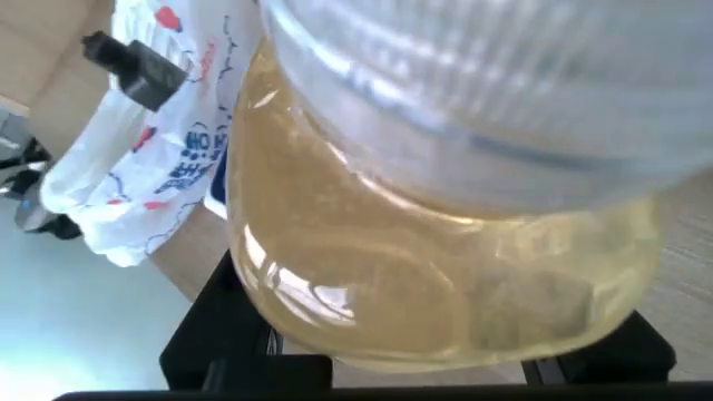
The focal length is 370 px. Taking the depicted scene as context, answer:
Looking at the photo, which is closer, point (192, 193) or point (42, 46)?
point (192, 193)

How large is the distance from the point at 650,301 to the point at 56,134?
0.804 meters

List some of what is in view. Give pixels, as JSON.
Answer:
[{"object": "bottle", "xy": [447, 233]}]

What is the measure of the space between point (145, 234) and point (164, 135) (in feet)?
0.391

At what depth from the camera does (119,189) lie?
1.115 feet

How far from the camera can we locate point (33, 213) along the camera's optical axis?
1.481m

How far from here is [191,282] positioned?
37.0 cm

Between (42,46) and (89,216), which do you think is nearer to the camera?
(89,216)

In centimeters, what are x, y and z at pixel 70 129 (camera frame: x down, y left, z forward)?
(-11.3, 46.9, 59.3)

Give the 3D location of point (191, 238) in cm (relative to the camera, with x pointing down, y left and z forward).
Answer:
(4.4, 17.8, 39.1)

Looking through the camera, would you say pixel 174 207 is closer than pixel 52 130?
Yes

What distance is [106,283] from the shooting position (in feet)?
4.920

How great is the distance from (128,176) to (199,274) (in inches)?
4.54

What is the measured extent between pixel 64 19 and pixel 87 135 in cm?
36.9

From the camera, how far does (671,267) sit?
8.33 inches

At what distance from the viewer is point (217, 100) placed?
34.8 centimetres

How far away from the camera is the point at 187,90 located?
0.327 meters

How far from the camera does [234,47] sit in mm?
361
